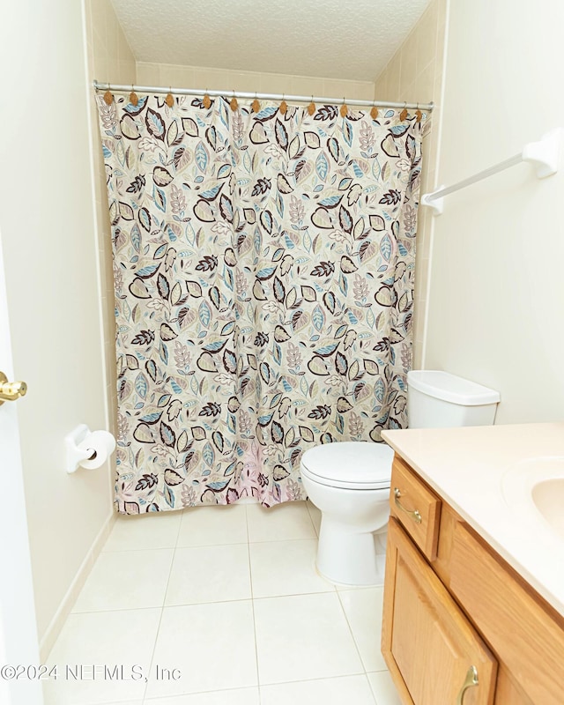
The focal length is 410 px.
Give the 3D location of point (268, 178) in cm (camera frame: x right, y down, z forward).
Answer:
(-6, -76, 179)

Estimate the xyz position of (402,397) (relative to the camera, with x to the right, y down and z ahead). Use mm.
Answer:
(589, 222, 2016)

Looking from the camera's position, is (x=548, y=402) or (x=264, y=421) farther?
(x=264, y=421)

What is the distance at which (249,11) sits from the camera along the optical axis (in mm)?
1855

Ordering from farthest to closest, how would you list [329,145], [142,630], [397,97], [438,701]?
[397,97]
[329,145]
[142,630]
[438,701]

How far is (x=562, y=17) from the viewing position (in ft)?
3.58

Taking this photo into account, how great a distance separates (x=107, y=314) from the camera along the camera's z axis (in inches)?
71.4

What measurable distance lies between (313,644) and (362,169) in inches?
72.0

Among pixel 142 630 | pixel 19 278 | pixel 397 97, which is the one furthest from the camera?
pixel 397 97

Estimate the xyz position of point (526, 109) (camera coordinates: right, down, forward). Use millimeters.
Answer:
(732, -726, 1231)

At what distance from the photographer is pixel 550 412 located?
45.4 inches

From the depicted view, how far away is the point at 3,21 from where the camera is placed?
1045mm

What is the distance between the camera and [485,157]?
144cm

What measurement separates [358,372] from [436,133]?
3.59ft

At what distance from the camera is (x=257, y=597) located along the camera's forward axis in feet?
4.91

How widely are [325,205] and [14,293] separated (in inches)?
49.8

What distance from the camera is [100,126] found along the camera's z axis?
1.69m

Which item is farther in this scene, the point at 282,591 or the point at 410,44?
the point at 410,44

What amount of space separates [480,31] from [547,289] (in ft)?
3.28

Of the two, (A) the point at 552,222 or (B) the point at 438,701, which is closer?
(B) the point at 438,701

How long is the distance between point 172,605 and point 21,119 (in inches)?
63.2

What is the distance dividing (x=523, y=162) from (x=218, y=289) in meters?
1.20

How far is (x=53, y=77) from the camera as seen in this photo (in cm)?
132
